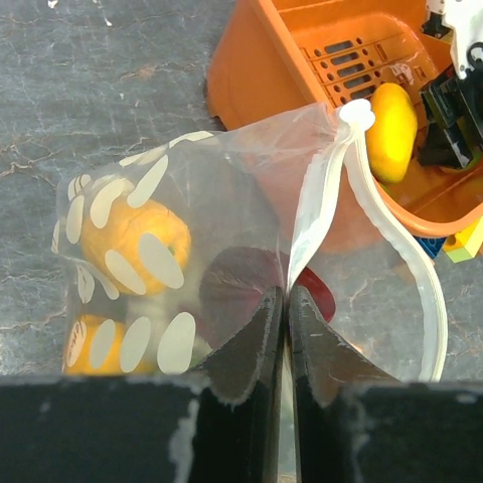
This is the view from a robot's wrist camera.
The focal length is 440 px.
Robot, how far forward along the tool axis is the wrinkled yellow-orange round fruit located at <132, 221> from your fingertips in millimeters?
61 millimeters
If the jaws kept going straight ahead, would they pass within 40 millimeters of the wrinkled yellow-orange round fruit located at <132, 221>?
no
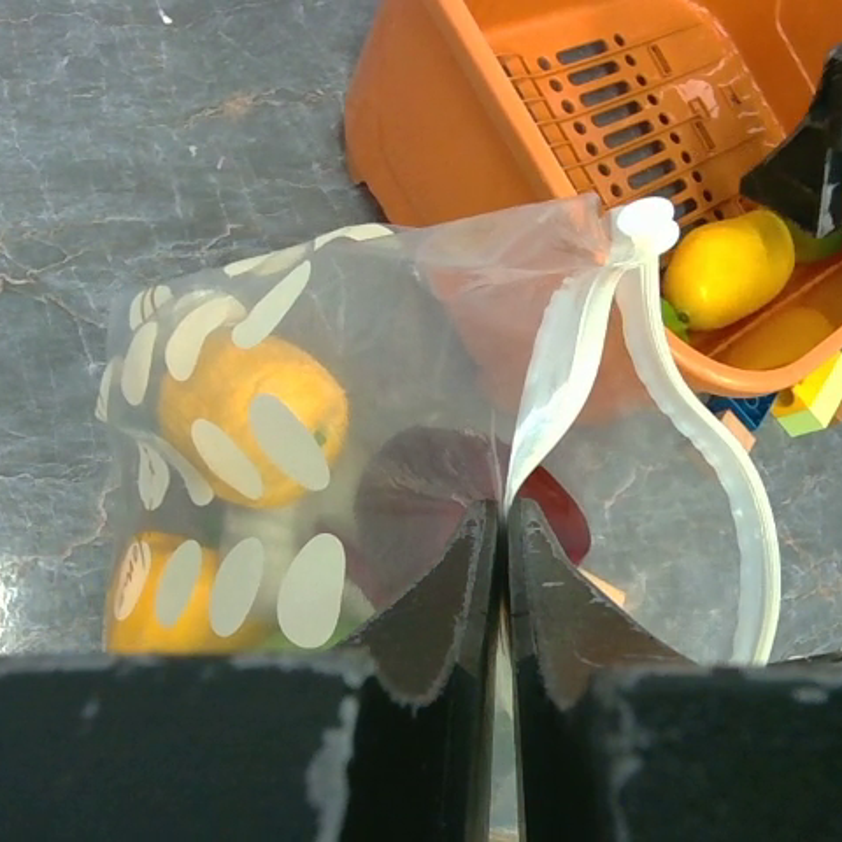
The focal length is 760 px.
Robot, how far forward along the tool axis is the green fruit located at <813, 246> from your fingertips in millimeters?
300 millimeters
If the jaws kept going straight ahead, would they pass within 40 millimeters of the wrinkled yellow-orange round fruit located at <255, 420>?
no
